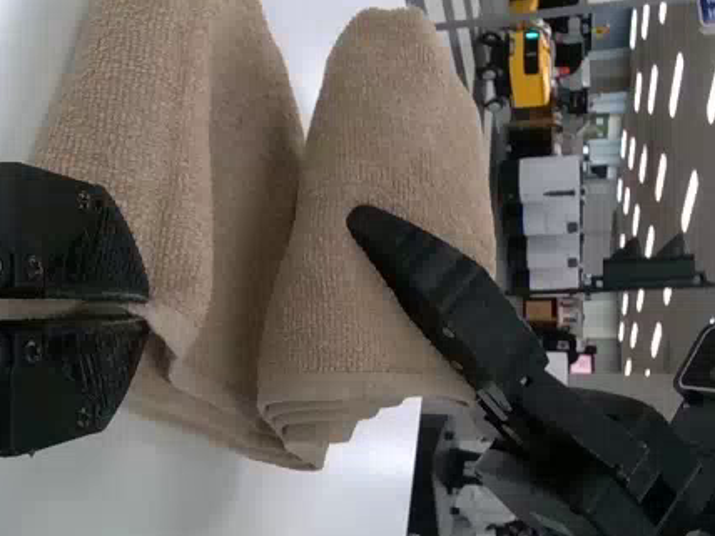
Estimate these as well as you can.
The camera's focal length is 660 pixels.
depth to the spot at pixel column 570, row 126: 9.50 m.
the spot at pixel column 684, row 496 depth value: 0.27 m.
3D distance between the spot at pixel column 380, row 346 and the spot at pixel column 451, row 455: 3.26 m.
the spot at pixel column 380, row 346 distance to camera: 0.24 m.
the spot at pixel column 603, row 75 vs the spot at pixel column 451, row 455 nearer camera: The spot at pixel column 451, row 455.
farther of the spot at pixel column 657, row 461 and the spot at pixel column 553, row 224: The spot at pixel column 553, row 224.
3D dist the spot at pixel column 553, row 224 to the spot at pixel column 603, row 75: 2.35 m.
